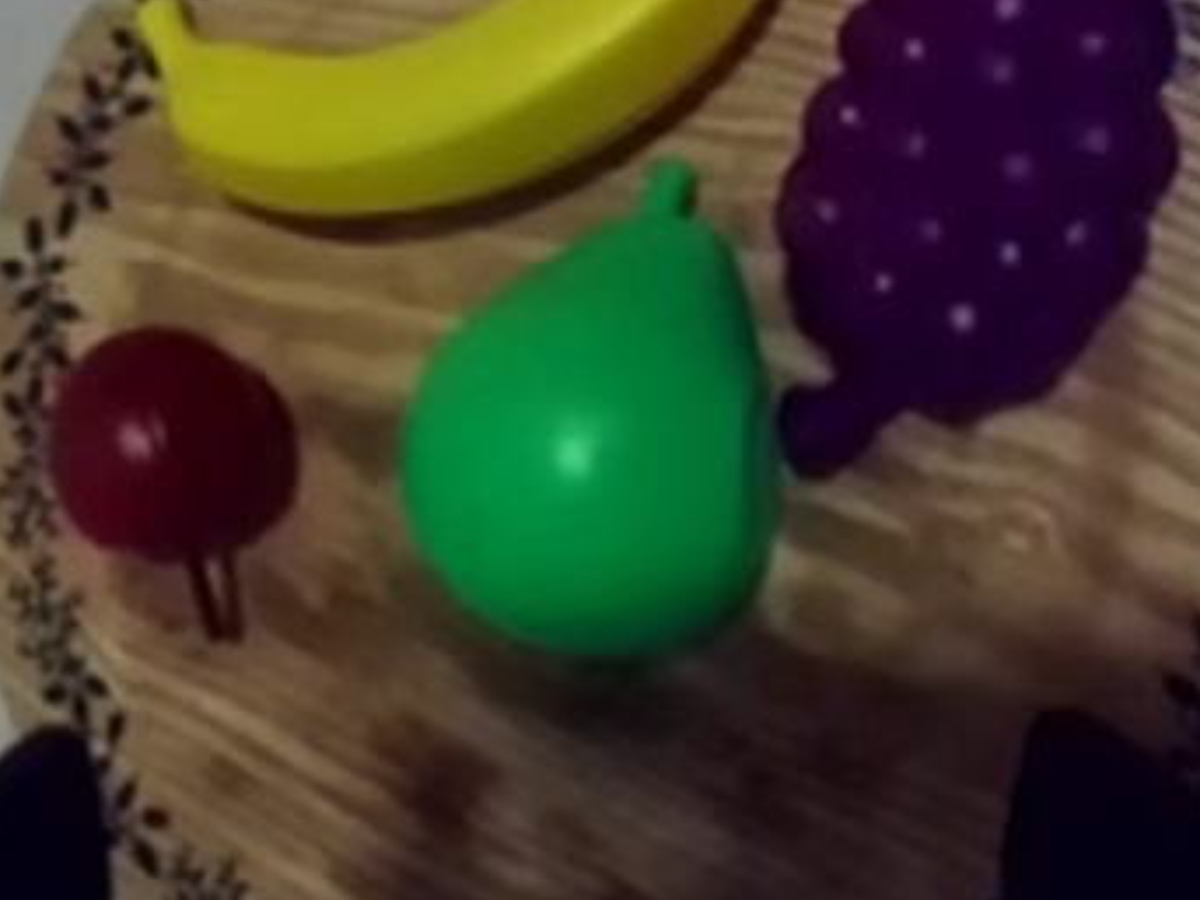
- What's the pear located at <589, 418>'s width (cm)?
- 6.9 cm.
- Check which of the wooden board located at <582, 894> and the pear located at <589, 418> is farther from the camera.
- The wooden board.
